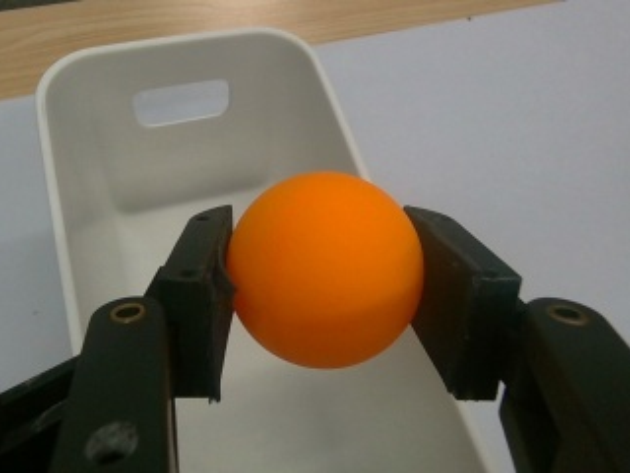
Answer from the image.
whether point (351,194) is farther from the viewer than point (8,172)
no

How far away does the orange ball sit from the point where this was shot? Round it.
3 inches

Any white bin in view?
yes

